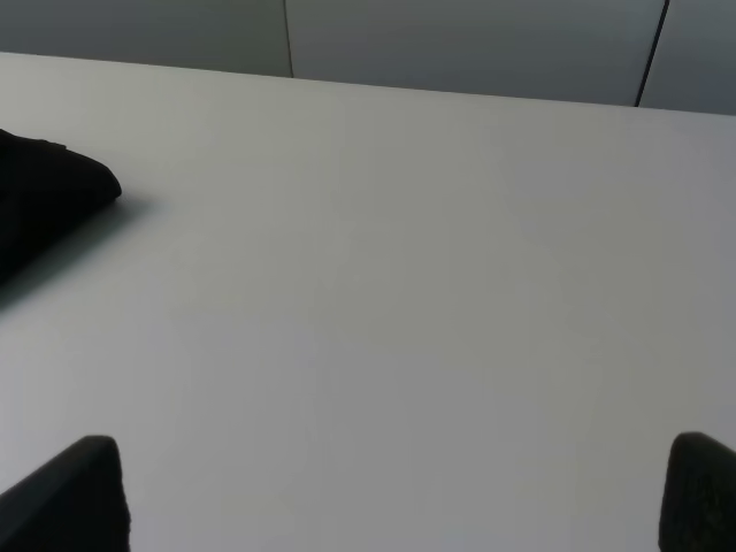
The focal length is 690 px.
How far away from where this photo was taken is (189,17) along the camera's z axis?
2.632 feet

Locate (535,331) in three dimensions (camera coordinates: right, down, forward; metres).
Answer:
(0.108, 0.032, 0.440)

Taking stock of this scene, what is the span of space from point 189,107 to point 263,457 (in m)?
0.382

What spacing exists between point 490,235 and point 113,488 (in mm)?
420

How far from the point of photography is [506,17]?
0.726m

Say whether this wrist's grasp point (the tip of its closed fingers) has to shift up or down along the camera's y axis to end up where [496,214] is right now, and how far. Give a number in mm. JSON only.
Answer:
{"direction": "up", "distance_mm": 81}

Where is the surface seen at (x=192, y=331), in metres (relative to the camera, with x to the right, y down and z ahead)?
(-0.111, 0.032, 0.448)

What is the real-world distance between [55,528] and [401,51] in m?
0.742

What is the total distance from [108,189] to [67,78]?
0.222 m

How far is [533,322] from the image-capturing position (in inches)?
17.56

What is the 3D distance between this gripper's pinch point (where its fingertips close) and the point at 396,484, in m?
0.254

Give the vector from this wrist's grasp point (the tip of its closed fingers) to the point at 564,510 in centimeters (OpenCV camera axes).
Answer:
(9.4, 8.3, 22.7)

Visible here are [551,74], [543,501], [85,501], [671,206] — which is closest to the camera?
[85,501]

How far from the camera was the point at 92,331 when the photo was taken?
45.2cm

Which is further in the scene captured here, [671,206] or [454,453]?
[671,206]

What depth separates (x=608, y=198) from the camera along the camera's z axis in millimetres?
528

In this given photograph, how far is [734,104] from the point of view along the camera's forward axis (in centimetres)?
73.9

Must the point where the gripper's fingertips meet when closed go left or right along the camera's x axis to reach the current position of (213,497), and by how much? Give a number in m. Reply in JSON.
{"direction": "left", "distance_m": 0.083}

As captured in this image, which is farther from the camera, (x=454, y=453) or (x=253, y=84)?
(x=253, y=84)

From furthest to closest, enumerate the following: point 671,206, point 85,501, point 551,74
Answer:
point 551,74, point 671,206, point 85,501

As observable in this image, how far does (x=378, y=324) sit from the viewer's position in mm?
449

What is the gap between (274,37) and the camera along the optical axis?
79.7cm

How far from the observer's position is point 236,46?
0.815 m

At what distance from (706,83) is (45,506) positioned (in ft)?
2.578

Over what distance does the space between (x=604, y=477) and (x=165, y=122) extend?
470mm

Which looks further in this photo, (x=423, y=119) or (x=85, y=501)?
(x=423, y=119)

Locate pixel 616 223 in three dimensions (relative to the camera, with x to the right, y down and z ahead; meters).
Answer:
(0.184, -0.042, 0.508)
